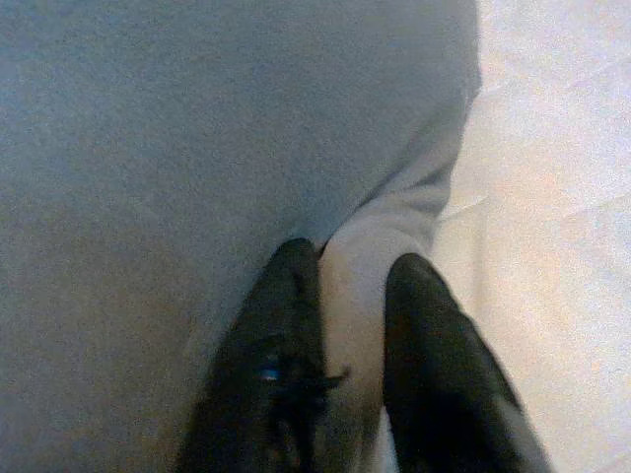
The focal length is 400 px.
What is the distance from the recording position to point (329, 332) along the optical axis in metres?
0.08

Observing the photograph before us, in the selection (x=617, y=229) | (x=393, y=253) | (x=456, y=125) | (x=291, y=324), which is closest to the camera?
(x=291, y=324)

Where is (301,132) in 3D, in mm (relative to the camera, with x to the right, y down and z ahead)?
(-3, -24, 97)

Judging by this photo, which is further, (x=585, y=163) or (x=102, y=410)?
(x=585, y=163)

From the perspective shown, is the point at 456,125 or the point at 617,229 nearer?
the point at 456,125

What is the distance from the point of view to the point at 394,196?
116 mm

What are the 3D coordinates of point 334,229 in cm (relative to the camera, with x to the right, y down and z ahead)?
(0.5, -0.1, 10.6)

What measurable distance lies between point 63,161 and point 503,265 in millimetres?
198

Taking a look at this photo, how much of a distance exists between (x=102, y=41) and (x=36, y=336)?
53mm

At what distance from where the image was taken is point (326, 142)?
101mm

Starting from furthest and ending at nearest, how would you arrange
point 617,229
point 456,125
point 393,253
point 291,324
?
1. point 617,229
2. point 456,125
3. point 393,253
4. point 291,324

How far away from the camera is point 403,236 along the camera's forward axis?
10.2 cm

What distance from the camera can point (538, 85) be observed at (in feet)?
0.99

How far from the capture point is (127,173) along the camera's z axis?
74mm

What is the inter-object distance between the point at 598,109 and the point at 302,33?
269 millimetres

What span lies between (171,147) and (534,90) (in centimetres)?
30.6

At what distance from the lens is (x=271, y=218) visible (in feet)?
0.31

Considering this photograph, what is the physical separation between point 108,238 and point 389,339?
0.06m

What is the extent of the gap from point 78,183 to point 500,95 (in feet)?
1.01

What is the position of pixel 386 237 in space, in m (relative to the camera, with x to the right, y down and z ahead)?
(0.018, 0.001, 0.100)

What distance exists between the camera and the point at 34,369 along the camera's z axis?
0.07m

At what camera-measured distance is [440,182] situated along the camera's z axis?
0.13 m

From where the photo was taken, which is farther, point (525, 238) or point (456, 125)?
point (525, 238)
